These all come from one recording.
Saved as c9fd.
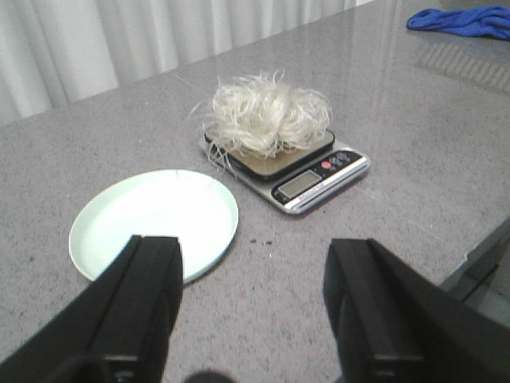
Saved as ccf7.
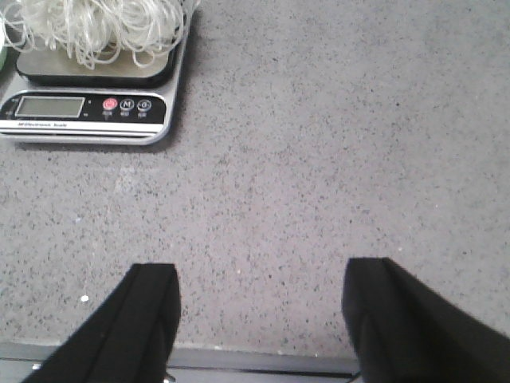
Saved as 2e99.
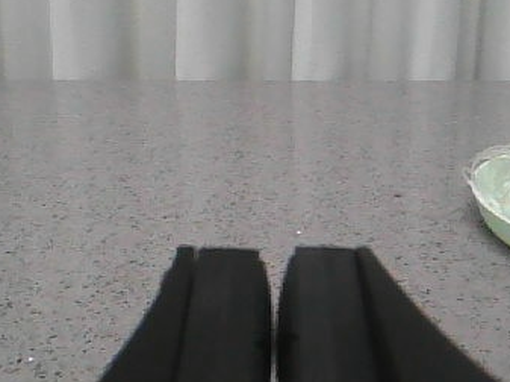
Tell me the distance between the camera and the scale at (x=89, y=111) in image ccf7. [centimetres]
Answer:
33.1
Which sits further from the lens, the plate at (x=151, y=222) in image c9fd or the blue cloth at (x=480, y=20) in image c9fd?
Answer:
blue cloth
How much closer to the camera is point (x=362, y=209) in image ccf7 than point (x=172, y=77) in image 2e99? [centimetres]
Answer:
50.8
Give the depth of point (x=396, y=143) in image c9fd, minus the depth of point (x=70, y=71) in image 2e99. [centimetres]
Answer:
-20.2
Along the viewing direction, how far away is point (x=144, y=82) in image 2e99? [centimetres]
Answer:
78.7
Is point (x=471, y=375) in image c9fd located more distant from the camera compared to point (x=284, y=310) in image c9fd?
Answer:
No.
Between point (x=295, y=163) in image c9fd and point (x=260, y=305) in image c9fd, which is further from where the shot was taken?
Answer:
point (x=295, y=163) in image c9fd
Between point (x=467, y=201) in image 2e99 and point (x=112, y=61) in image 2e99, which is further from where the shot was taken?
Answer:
point (x=112, y=61) in image 2e99
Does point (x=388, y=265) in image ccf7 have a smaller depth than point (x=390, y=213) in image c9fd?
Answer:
Yes.
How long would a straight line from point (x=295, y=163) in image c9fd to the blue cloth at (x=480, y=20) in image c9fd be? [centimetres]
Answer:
66.7
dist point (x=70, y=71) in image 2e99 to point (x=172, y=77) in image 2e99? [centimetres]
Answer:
10.9
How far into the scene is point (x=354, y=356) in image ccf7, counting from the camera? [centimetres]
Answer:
24.1
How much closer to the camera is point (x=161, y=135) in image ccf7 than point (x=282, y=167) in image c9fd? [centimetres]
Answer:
18.5
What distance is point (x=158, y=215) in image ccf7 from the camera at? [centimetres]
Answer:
30.1
